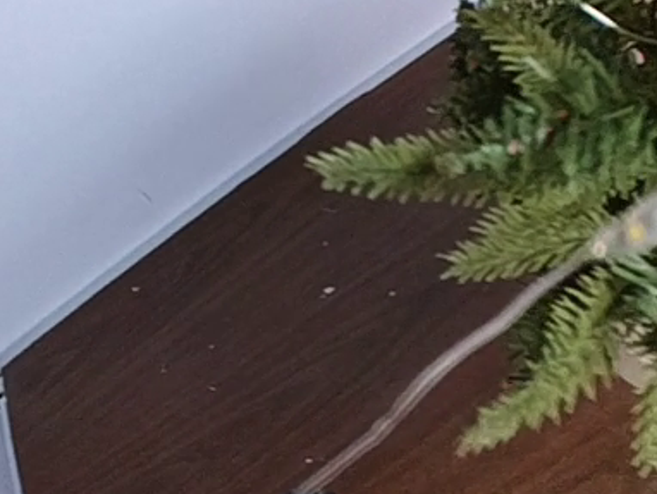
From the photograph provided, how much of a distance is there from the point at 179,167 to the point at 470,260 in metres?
0.468

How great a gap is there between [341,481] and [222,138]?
36.6 centimetres

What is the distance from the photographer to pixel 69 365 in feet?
1.782

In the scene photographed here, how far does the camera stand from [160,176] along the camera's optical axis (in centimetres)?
58.4

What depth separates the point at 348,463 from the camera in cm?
38.1

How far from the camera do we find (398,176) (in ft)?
0.502

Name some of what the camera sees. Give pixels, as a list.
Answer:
- thin wire [625,234]

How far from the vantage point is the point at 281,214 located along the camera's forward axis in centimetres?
54.7

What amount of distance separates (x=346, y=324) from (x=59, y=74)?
333 mm

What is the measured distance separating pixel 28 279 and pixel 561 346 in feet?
1.932

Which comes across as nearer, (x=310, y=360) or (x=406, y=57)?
(x=310, y=360)

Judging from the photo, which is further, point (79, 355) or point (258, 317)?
point (79, 355)

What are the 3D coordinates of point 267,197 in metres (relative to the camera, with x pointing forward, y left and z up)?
(0.567, 0.060, 0.049)

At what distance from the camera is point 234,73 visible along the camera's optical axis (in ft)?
1.807

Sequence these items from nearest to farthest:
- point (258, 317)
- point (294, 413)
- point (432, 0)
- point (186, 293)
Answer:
point (294, 413) < point (258, 317) < point (186, 293) < point (432, 0)

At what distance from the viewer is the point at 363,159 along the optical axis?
153 mm

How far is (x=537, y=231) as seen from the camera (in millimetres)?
159

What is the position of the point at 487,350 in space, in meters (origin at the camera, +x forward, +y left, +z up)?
(0.400, -0.114, -0.074)
